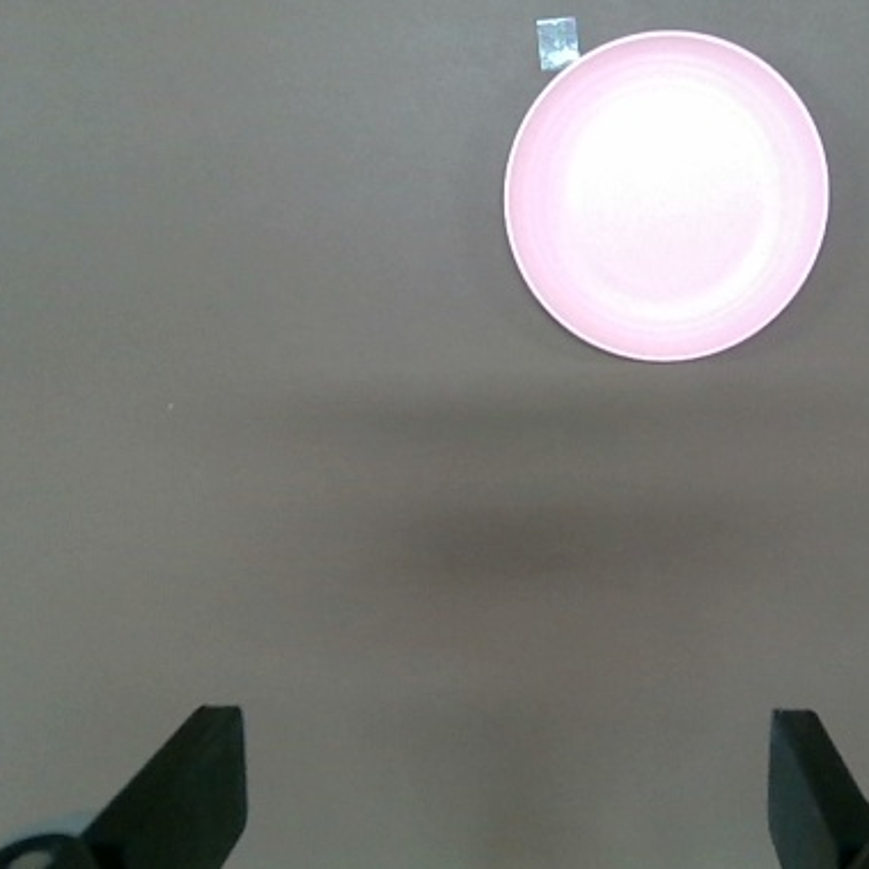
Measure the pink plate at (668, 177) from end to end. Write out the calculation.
Physical size: about 19.7 cm
Opposite edges: (666, 33), (666, 358)
Size in pixels = 358 - 33 = 325 px
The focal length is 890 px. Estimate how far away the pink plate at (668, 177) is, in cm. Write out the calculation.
Distance from the camera = focal length * physical size / size in pixels = 890 * 19.7 / 325 = 53.9 cm
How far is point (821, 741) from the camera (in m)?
0.137
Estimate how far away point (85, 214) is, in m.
0.569
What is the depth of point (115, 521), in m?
0.613
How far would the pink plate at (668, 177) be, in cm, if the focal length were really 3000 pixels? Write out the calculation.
Distance from the camera = focal length * physical size / size in pixels = 3000 * 19.7 / 325 = 181.8 cm
